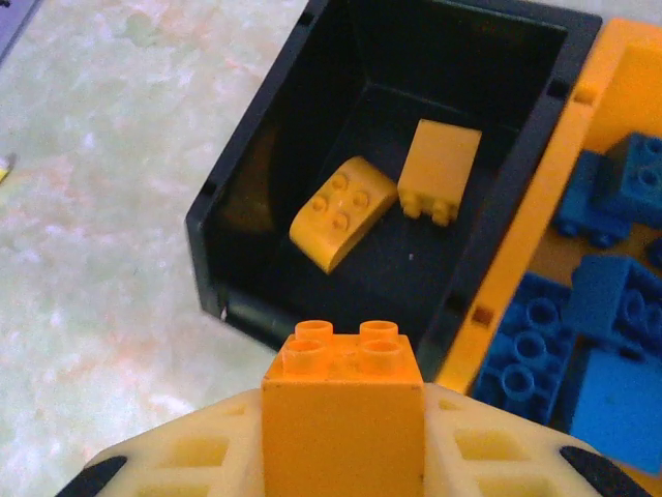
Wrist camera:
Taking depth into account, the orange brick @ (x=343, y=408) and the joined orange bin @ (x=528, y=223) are 10.1cm apart.
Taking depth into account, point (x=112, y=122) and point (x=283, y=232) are 17.2cm apart.
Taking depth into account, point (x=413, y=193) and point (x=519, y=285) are 6.6cm apart.
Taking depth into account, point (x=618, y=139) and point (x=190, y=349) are 25.4cm apart.
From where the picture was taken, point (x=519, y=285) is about 18.4cm away.
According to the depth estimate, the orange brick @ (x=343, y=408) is 7.2cm from the camera.
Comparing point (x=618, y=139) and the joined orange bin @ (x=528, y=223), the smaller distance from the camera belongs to the joined orange bin @ (x=528, y=223).
